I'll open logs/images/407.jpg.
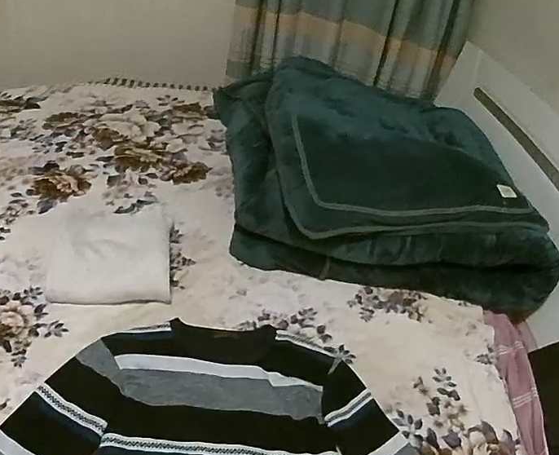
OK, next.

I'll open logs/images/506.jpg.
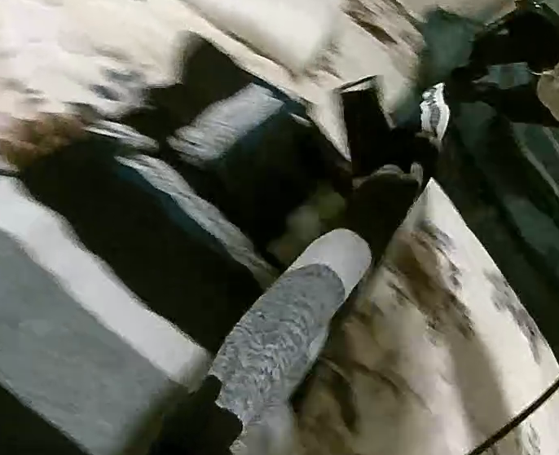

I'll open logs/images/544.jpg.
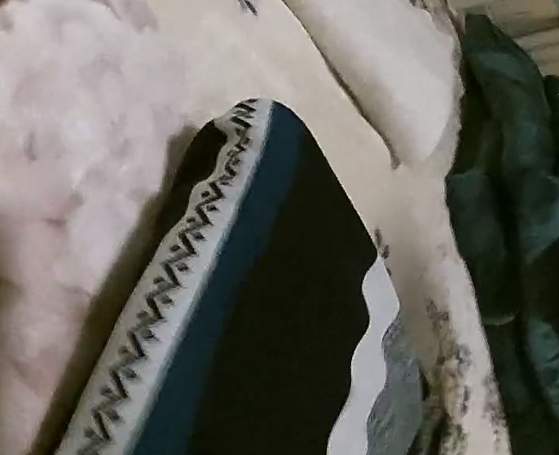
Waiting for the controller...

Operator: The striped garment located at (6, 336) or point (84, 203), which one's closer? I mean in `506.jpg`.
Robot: The striped garment located at (6, 336)
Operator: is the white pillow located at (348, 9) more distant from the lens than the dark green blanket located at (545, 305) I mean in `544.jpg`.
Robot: No
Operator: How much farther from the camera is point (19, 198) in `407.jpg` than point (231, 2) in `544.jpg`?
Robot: 84 centimetres
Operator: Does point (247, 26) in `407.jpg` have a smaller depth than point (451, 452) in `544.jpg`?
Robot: No
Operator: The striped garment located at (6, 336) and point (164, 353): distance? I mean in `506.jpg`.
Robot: 9 centimetres
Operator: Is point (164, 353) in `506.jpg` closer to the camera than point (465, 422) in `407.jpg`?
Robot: Yes
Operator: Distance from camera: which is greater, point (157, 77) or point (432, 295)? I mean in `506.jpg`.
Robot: Point (432, 295)
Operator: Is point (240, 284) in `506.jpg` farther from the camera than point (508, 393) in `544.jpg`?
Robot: No
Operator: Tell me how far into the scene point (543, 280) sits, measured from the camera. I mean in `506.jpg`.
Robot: 80 centimetres
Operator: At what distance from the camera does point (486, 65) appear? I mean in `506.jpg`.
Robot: 51 centimetres
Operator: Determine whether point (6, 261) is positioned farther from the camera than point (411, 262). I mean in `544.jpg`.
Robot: No
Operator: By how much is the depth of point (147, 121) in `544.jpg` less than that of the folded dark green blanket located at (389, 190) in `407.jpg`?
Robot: 86 centimetres
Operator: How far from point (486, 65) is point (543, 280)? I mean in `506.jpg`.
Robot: 45 centimetres
